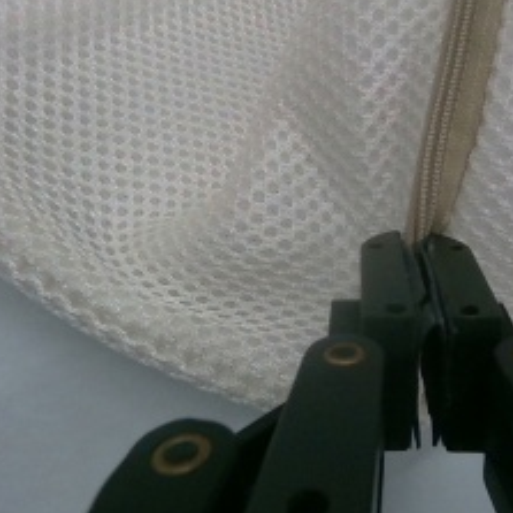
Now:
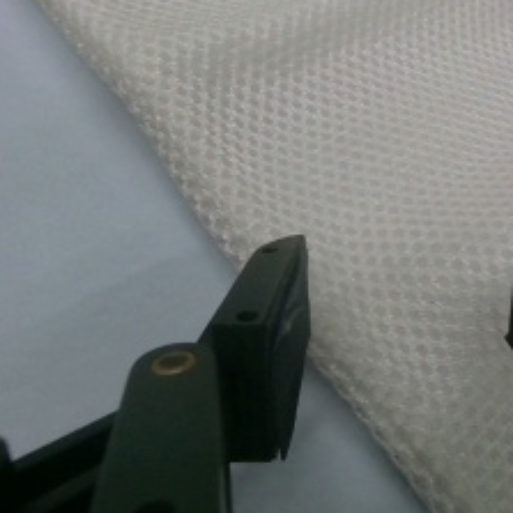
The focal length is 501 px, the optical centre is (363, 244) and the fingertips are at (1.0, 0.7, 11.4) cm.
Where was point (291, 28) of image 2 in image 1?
[37, 12]
